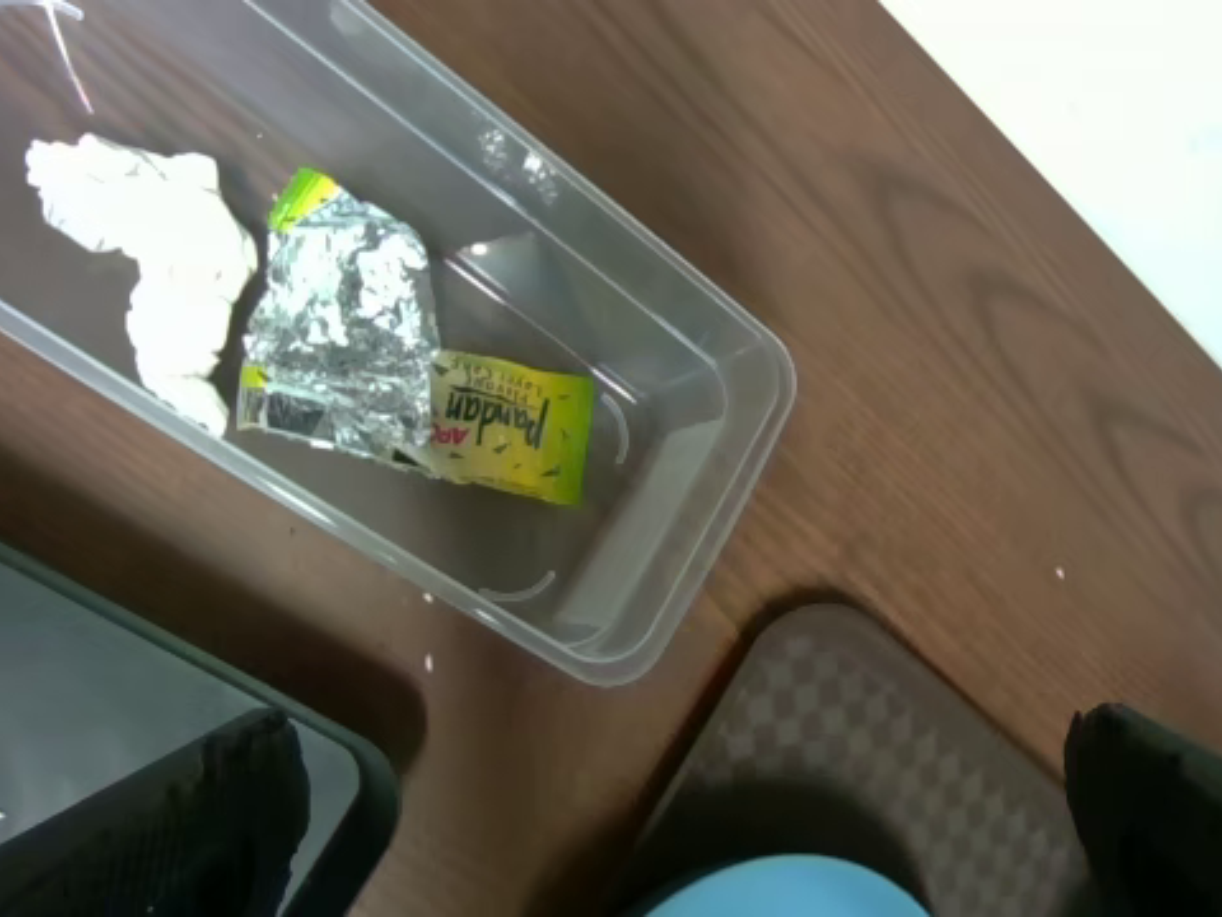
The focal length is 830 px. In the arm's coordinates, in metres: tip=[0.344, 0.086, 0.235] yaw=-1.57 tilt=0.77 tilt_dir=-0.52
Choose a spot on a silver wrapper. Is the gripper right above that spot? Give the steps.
Silver wrapper: at (344, 322)
Spot straight below the gripper: (392, 657)
Error right in the picture ≈ -0.029 m
Error up in the picture ≈ 0.117 m
Picture right, in the arm's axes = (cos(yaw), sin(yaw)) = (cos(-1.57), sin(-1.57)) = (0.001, -1.000)
Picture up, in the arm's axes = (-sin(yaw), cos(yaw)) = (1.000, 0.001)
Move = error right × picture right + error up × picture up = -0.029 × (0.001, -1.000) + 0.117 × (1.000, 0.001) = (0.117, 0.029) m
Target = tip + move = (0.344, 0.086) + (0.117, 0.029) = (0.461, 0.115) m
Length of the move = √(0.117² + 0.029²) = 0.121 m
Lined up (within 0.02 m)? 0.121 ≥ 0.02, so no
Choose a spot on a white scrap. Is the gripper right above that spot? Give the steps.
White scrap: at (128, 199)
Spot straight below the gripper: (392, 657)
Error right in the picture ≈ -0.098 m
Error up in the picture ≈ 0.147 m
Picture right, in the arm's axes = (cos(yaw), sin(yaw)) = (cos(-1.57), sin(-1.57)) = (0.001, -1.000)
Picture up, in the arm's axes = (-sin(yaw), cos(yaw)) = (1.000, 0.001)
Move = error right × picture right + error up × picture up = -0.098 × (0.001, -1.000) + 0.147 × (1.000, 0.001) = (0.147, 0.098) m
Target = tip + move = (0.344, 0.086) + (0.147, 0.098) = (0.491, 0.184) m
Length of the move = √(0.147² + 0.098²) = 0.177 m
Lined up (within 0.02 m)? 0.177 ≥ 0.02, so no
